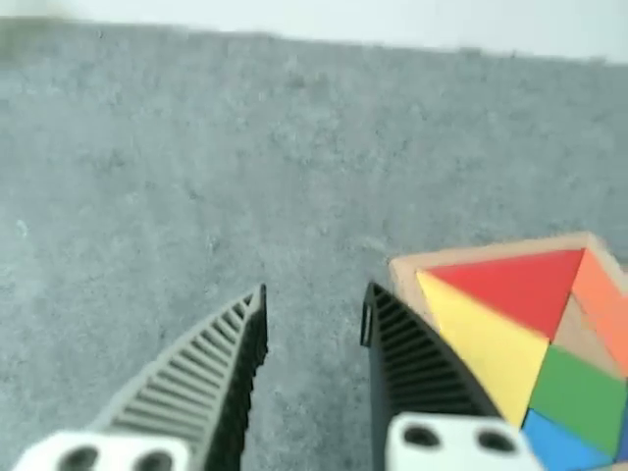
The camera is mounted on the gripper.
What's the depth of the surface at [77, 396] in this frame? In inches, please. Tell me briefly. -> The camera is separated from the surface at [77, 396] by 7.5 in.
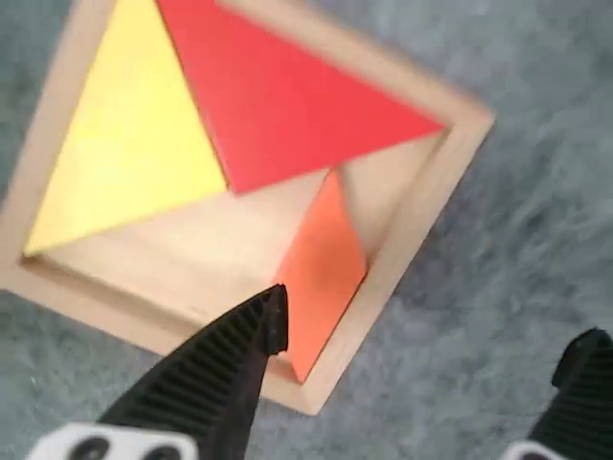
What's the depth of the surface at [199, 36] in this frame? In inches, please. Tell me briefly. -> The camera is separated from the surface at [199, 36] by 5.0 in.
